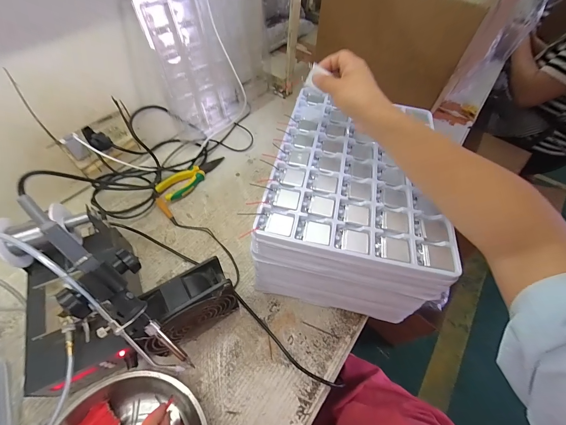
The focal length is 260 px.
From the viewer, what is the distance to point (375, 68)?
652mm

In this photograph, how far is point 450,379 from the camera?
2.937 feet

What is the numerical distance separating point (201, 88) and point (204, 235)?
318 millimetres

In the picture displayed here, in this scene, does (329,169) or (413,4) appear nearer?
(329,169)

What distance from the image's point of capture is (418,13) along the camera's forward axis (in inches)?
20.84

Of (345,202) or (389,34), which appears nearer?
(345,202)

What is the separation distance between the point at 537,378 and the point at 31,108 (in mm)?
663

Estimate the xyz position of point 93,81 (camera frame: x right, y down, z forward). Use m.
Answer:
(-0.314, -0.217, 0.430)

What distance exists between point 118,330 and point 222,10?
0.577 meters

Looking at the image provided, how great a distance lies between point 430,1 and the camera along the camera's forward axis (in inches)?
19.86

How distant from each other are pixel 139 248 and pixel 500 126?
122.0cm

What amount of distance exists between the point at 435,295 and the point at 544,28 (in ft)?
4.477

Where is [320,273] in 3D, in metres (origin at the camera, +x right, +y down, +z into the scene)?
(0.048, 0.077, 0.329)

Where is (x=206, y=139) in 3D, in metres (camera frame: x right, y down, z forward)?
(-0.174, -0.166, 0.589)

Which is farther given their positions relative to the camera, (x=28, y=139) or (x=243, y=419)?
(x=28, y=139)

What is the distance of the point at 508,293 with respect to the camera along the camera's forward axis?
0.817 ft

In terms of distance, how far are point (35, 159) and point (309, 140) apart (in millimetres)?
445

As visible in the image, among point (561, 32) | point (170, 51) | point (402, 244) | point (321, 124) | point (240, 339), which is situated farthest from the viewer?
point (561, 32)

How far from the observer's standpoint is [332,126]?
41.9 cm

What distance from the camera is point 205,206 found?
0.504 meters

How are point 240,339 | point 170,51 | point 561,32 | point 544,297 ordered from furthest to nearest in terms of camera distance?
1. point 561,32
2. point 170,51
3. point 240,339
4. point 544,297

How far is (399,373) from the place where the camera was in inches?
36.11

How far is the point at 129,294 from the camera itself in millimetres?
243
